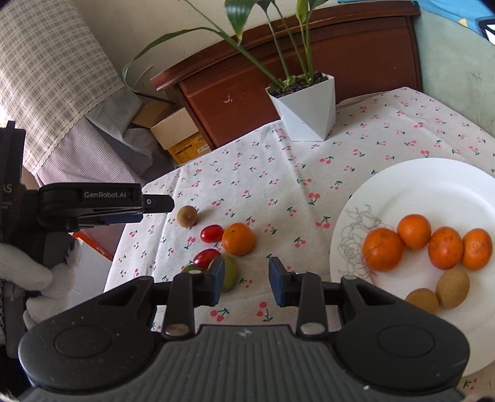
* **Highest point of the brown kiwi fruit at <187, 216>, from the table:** 22 mm
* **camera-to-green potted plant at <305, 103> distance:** 268 mm
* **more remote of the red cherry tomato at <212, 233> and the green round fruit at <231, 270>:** the red cherry tomato
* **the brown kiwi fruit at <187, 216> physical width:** 26 mm
